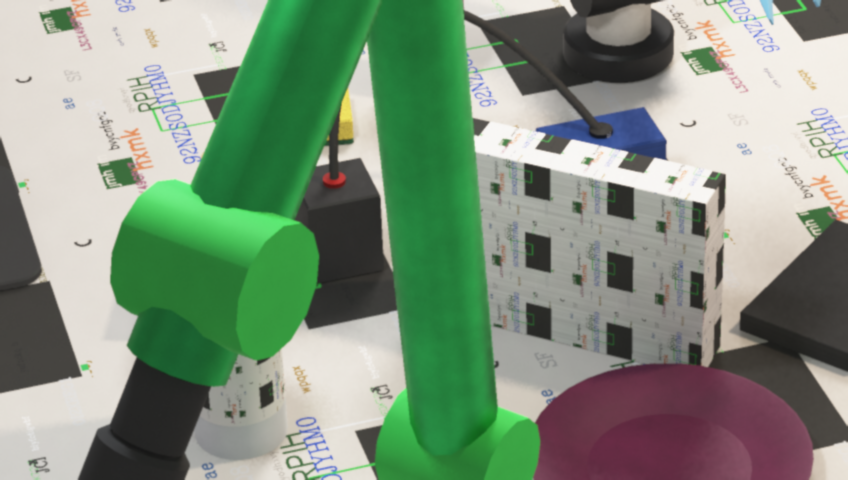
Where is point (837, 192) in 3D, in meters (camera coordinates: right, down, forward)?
(0.431, -0.049, 3.070)

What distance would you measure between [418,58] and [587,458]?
0.67 meters

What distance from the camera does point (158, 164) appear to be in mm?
3153

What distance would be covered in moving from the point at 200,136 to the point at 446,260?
3.118 feet

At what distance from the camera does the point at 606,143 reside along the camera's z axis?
117.88 inches

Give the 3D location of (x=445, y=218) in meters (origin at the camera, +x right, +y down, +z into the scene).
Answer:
(0.017, -0.017, 2.263)

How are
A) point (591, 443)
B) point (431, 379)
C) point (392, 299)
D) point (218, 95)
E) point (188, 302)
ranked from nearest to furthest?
point (188, 302) < point (431, 379) < point (591, 443) < point (392, 299) < point (218, 95)

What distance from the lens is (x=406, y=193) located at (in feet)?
7.38

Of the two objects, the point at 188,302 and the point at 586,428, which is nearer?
the point at 188,302

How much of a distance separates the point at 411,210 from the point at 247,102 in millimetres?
309

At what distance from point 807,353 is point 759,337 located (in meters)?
0.05

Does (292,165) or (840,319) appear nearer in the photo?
(292,165)

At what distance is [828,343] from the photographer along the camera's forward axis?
9.264 ft

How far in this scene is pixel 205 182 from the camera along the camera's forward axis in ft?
6.45

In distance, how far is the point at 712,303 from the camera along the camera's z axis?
280.1 cm

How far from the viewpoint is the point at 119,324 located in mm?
2923

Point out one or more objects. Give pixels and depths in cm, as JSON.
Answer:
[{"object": "box", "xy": [601, 246], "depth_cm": 278.6}]

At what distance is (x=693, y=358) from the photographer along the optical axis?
2814mm
